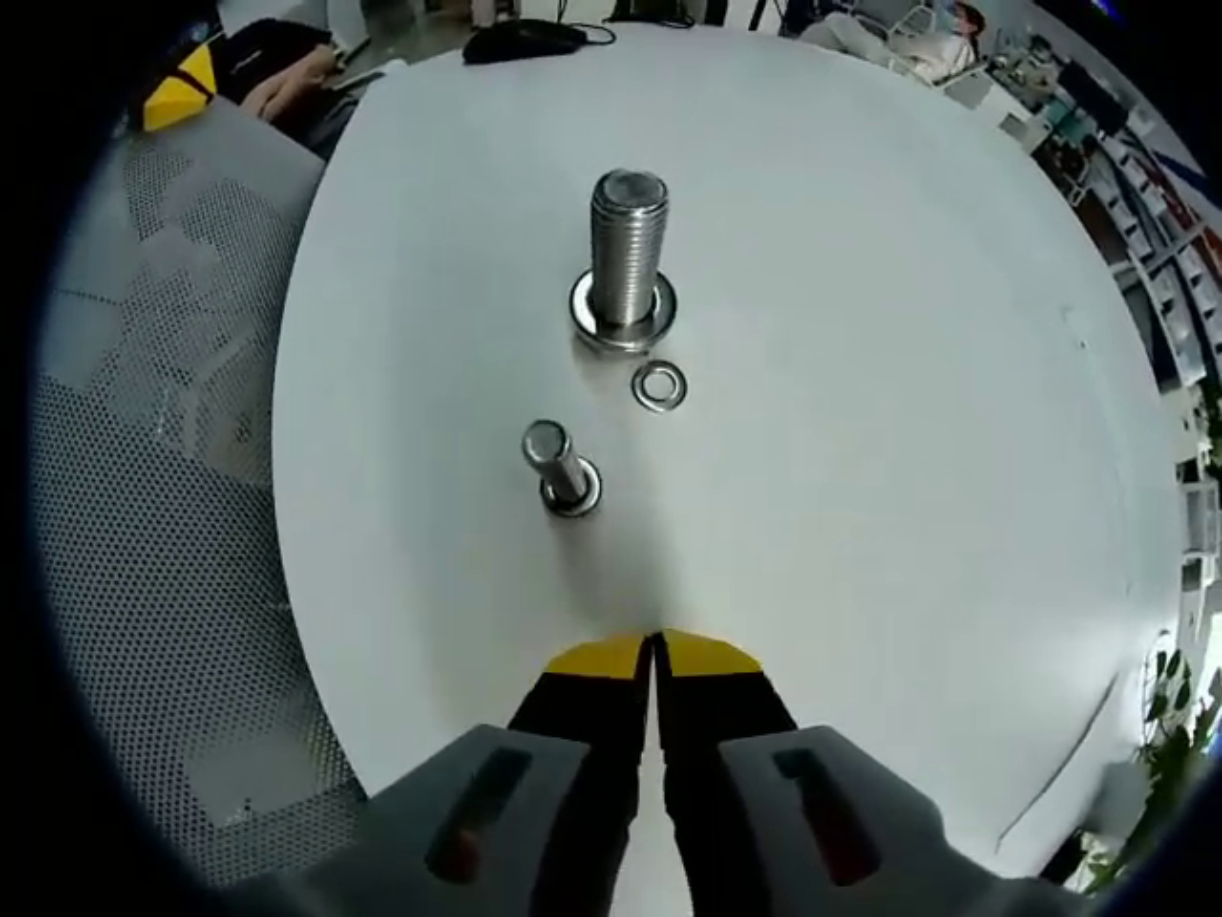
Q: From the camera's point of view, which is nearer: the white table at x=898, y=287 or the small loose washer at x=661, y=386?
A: The small loose washer, I think.
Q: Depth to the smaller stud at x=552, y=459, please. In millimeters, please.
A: Approximately 73 millimeters.
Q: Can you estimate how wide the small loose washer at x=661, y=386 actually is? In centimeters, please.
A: Approximately 2.0 centimeters.
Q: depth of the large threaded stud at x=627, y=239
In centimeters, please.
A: It's about 9.2 centimeters away.
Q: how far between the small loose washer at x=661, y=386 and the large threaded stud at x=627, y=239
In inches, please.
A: My estimate is 2.4 inches.
